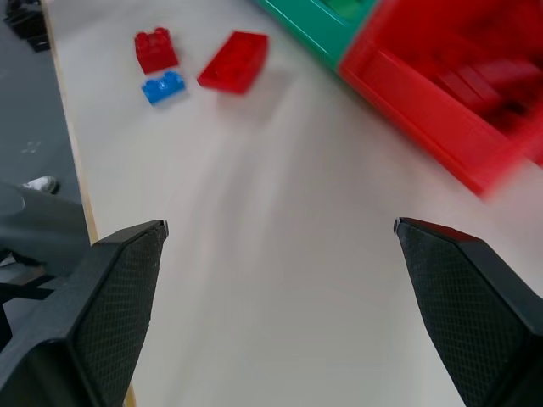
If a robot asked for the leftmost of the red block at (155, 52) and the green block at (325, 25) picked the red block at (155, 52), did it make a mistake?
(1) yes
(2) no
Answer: (2) no
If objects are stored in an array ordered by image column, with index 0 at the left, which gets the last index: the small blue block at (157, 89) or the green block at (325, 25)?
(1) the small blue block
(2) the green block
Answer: (2) the green block
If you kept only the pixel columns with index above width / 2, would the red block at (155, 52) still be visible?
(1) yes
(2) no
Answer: (2) no
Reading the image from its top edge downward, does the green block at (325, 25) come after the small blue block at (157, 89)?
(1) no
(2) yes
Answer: (1) no
